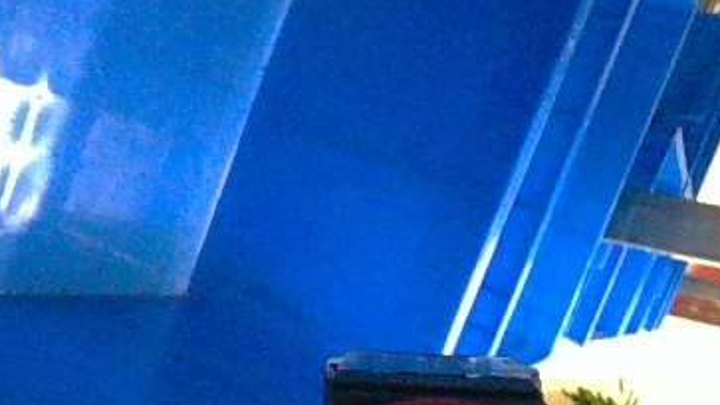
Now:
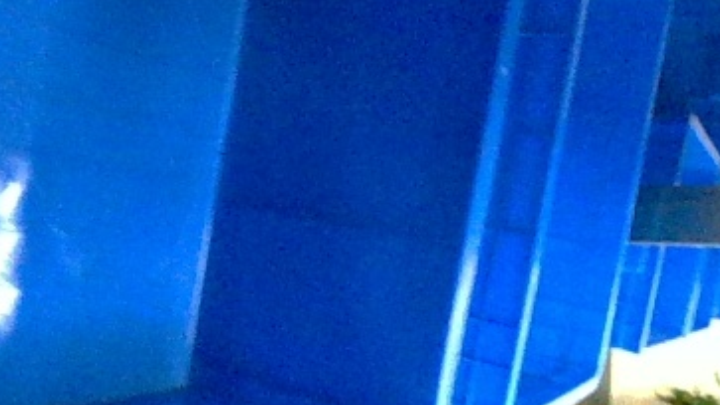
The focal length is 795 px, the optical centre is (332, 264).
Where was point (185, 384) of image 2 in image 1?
[186, 292]
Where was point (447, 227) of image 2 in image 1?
[487, 186]
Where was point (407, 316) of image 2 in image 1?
[430, 265]
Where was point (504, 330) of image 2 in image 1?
[495, 298]
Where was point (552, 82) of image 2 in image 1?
[590, 68]
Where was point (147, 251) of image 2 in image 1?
[182, 151]
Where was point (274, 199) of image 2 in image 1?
[314, 126]
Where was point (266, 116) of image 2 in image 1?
[321, 41]
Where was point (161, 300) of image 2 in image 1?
[184, 204]
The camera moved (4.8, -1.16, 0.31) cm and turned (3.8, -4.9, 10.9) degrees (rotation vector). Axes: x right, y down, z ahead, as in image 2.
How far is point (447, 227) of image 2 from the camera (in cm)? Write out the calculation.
Match in image 1: (487, 186)
Lens distortion: small
Corrected for the turn = (487, 186) rotated by (-3.8, 4.9, -10.9) degrees = (545, 203)
Shift in x = 545 - 447 = 98 px
Pixels from centre = 545 - 332 = 213 px
Depth = (focal length * move right - pixels from centre * move ahead) / shift = (795 * 4.8 - 213 * 0.31) / 98 = (3816 - 66.03) / 98 = 3749.97 / 98 = 38.3 cm
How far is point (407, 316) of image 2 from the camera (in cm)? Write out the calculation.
Match in image 1: (430, 265)
Lens distortion: small
Corrected for the turn = (430, 265) rotated by (-3.8, 4.9, -10.9) degrees = (503, 293)
Shift in x = 503 - 407 = 96 px
Pixels from centre = 503 - 332 = 171 px
Depth = (focal length * move right - pixels from centre * move ahead) / shift = (795 * 4.8 - 171 * 0.31) / 96 = (3816 - 53.01) / 96 = 3762.99 / 96 = 39.2 cm
